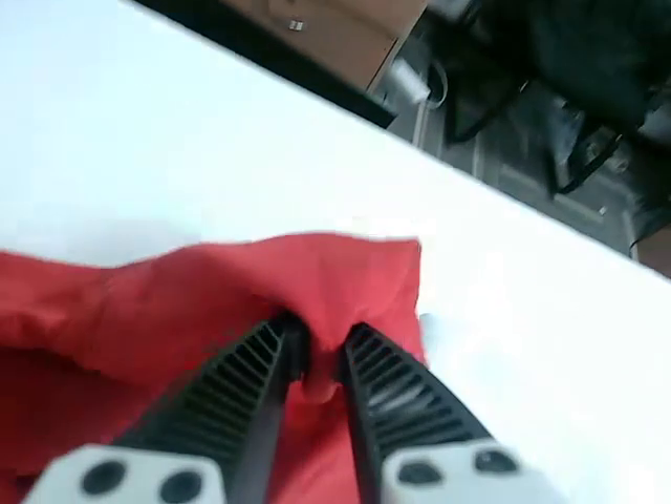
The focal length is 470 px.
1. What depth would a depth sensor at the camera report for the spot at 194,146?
299 millimeters
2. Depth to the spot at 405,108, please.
1610 millimeters
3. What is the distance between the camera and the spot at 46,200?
245 millimeters
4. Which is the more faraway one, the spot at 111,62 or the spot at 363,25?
the spot at 363,25
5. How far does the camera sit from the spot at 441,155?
1547 millimeters
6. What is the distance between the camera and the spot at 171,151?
290 millimeters
